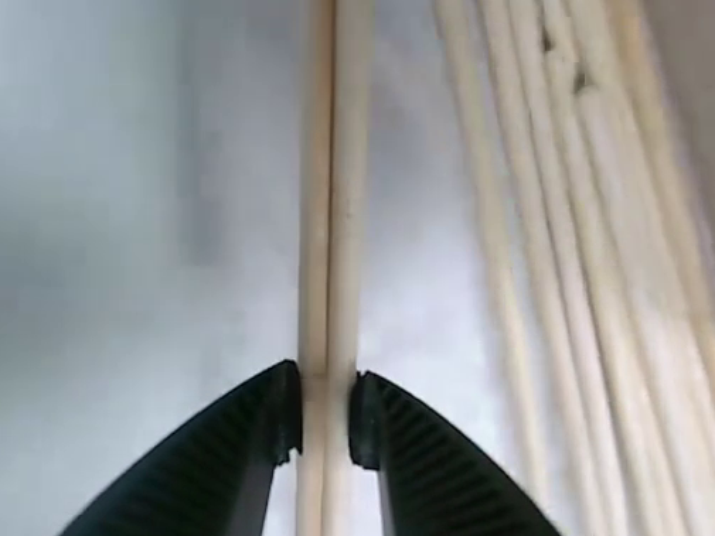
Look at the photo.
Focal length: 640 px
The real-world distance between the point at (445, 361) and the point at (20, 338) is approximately 9.6 cm.
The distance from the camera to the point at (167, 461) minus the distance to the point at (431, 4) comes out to -4.1 cm.
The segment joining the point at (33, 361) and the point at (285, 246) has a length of 6.1 cm.
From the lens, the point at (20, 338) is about 14.0 cm away.
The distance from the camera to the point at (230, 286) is 14.3 cm.
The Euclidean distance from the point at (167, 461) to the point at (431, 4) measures 10.7 cm.
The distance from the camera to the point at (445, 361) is 15.1 cm.
